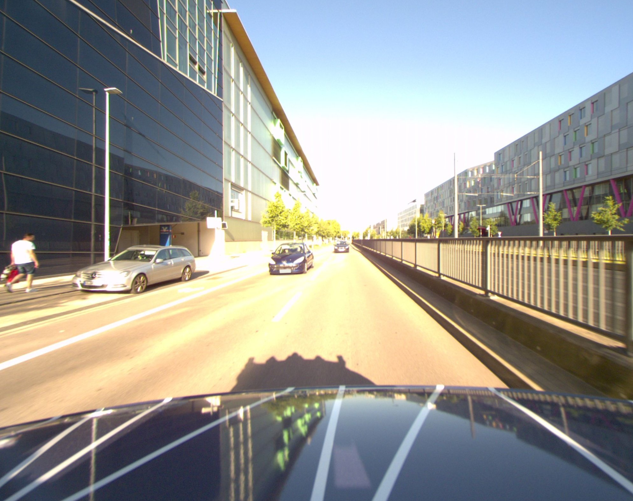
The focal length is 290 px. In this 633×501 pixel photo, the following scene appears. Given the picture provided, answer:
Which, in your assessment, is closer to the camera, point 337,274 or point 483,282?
point 483,282

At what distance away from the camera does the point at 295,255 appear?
13.9 meters

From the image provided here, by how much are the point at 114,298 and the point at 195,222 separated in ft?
47.2

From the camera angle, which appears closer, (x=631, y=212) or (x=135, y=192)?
(x=135, y=192)

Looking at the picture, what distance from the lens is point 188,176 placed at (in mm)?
22033

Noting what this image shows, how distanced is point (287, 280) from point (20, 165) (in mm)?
10358

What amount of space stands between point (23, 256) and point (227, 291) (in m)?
5.70

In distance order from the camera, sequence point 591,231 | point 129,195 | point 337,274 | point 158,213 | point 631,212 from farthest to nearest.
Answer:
point 591,231
point 631,212
point 158,213
point 129,195
point 337,274

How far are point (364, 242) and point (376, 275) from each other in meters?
26.4

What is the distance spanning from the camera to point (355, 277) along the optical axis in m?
12.6

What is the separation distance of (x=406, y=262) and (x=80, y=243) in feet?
45.9

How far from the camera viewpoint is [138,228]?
20.2m

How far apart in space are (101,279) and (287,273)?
6.48 meters

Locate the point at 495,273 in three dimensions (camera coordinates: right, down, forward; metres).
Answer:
(2.77, 0.36, 4.22)

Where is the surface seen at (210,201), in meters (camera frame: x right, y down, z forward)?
(-8.89, -4.22, 25.60)

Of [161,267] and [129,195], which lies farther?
[129,195]

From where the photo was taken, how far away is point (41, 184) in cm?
1203

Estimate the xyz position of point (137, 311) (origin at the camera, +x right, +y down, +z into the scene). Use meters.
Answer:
(-4.53, 1.54, 8.00)

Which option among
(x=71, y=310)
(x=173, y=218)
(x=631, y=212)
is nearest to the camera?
(x=71, y=310)

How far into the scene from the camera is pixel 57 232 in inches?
501

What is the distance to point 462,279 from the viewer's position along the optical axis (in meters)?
5.67

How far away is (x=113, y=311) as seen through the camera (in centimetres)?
817

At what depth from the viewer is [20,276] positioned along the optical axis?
945cm
